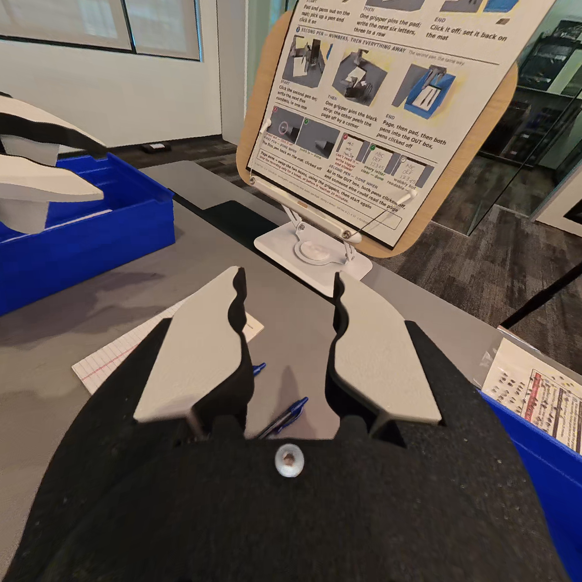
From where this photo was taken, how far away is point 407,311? 17.8 inches
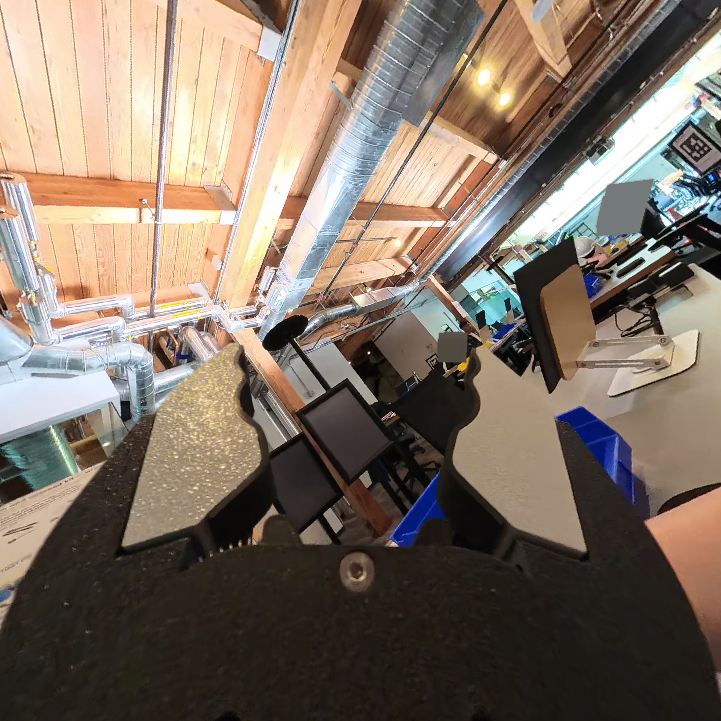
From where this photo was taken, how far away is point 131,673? 1.5 inches
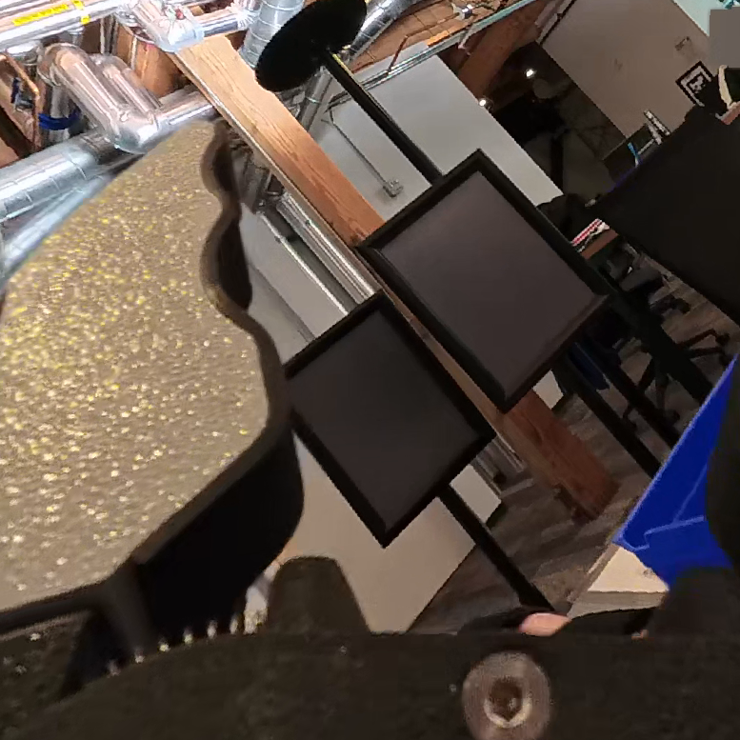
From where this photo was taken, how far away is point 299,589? 2.7 inches
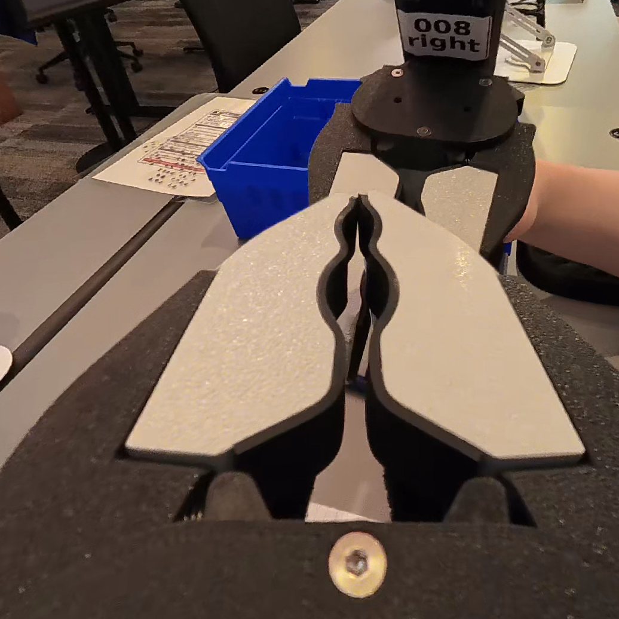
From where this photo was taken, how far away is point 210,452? 2.7 inches
